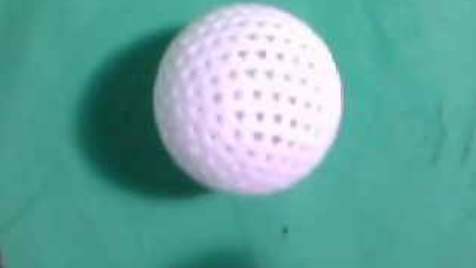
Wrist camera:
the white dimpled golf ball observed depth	6in
